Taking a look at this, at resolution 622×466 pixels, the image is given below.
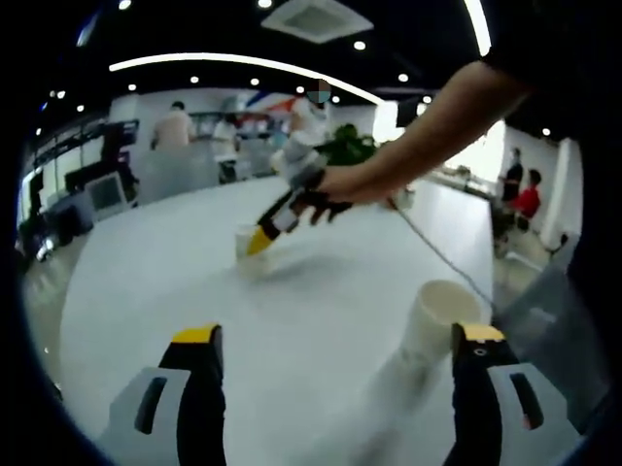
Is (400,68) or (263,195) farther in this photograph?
(400,68)

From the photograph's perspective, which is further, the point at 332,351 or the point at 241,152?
the point at 241,152

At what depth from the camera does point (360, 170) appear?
10.73 inches

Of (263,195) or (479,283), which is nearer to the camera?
(479,283)

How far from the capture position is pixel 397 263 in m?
0.437

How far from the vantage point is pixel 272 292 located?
32.2cm

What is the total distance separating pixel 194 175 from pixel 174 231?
1.819 ft

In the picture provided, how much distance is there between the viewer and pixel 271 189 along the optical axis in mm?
924

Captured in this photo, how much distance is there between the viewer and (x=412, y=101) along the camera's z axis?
1.749 meters

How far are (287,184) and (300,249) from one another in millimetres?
667

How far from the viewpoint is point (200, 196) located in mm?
781

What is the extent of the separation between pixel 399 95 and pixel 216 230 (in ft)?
18.341

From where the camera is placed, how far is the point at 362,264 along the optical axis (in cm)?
42.4

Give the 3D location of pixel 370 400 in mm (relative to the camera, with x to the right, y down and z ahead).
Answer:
(42, 178, 173)

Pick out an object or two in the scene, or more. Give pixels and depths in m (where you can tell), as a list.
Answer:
- cable (440,256)
- taller white cup (435,320): 0.155 m
- table (321,291): 0.338 m
- green plant (345,146): 0.697 m

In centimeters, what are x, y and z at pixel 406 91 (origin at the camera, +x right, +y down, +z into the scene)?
(177.7, -351.1, 379.6)

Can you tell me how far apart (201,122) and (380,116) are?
15.128 feet

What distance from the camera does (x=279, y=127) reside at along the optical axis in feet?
13.129
